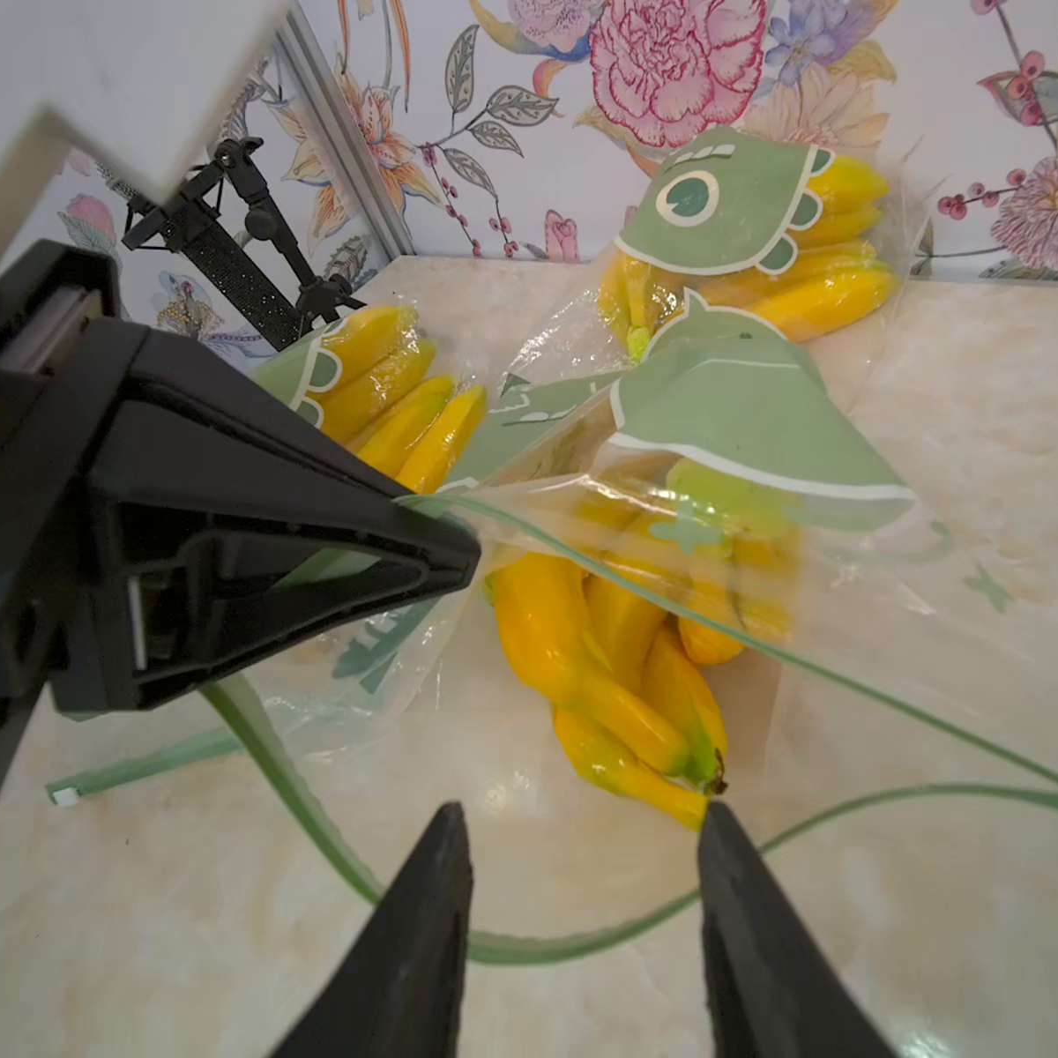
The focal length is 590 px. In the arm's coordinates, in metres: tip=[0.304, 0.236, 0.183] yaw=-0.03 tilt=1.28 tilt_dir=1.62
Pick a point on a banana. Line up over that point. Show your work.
Banana: at (603, 758)
Going straight down, the gripper lands at: (725, 1020)
Error right in the image ≈ -0.023 m
Error up in the image ≈ 0.057 m
Image right, in the arm's axes = (cos(yaw), sin(yaw)) = (cos(-0.03), sin(-0.03)) = (1.000, -0.030)
Image up, in the arm's axes = (-sin(yaw), cos(yaw)) = (0.030, 1.000)
Move = error right × image right + error up × image up = -0.023 × (1.000, -0.030) + 0.057 × (0.030, 1.000) = (-0.021, 0.058) m
Goal = tip + move = (0.304, 0.236) + (-0.021, 0.058) = (0.283, 0.294) m
Distance to move = √((-0.021)² + 0.058²) = 0.062 m
Lined up before moving (within 0.02 m)? 0.062 ≥ 0.02, so no
